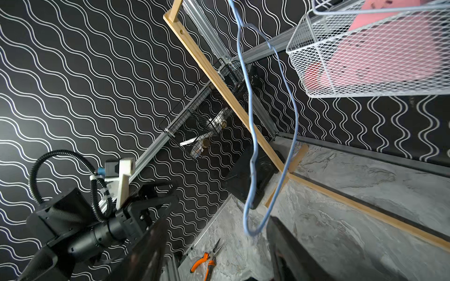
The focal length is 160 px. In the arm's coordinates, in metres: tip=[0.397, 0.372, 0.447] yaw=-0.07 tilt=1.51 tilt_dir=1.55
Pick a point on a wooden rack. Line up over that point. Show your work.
Wooden rack: at (219, 81)
Where the gripper would land: below the picture
Offset right in the picture ≈ -0.005 m
Offset up in the picture ≈ 0.382 m
Picture right, in the arm's axes = (cos(yaw), sin(yaw)) = (cos(-0.07), sin(-0.07)) = (0.998, -0.070)
Picture up, in the arm's axes = (-sin(yaw), cos(yaw)) = (0.070, 0.998)
Move = offset right × picture right + offset up × picture up = -0.005 × (0.998, -0.070) + 0.382 × (0.070, 0.998) = (0.022, 0.382) m
Goal = tip + move = (0.397, 0.372) + (0.022, 0.382) = (0.419, 0.754) m
Distance to move = √(0.022² + 0.382²) = 0.383 m
Lined up before the move (within 0.02 m)? 0.383 ≥ 0.02, so no
